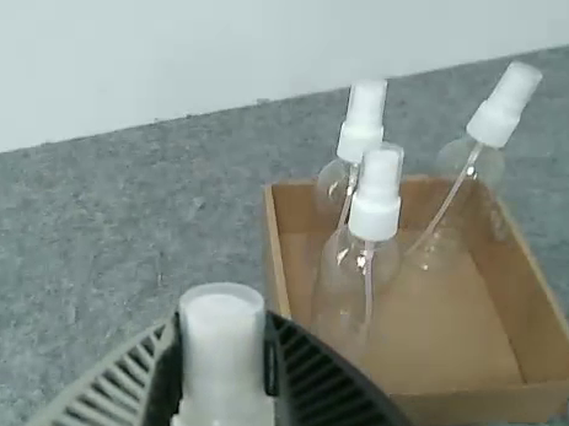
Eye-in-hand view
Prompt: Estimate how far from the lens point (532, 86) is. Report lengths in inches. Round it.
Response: 11

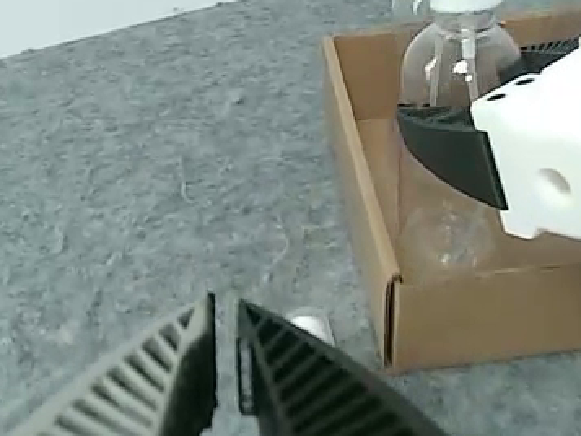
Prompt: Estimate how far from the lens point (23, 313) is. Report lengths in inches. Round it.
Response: 11

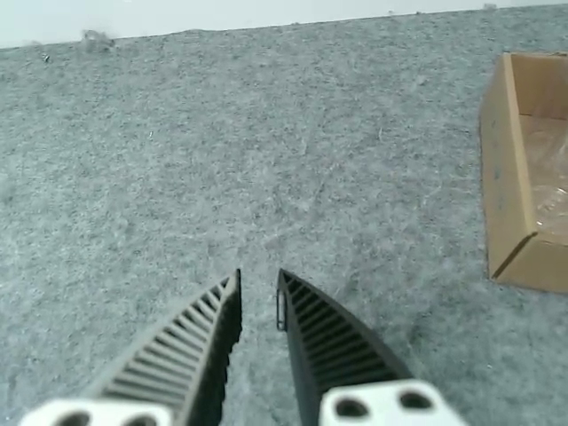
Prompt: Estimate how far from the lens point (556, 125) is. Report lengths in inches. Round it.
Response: 12

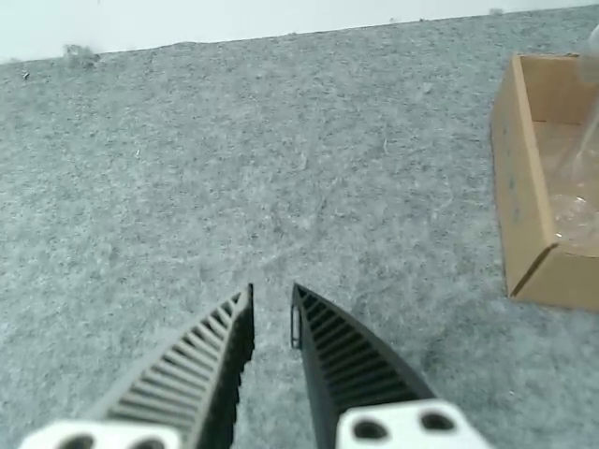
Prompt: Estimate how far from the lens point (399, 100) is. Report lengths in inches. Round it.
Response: 14

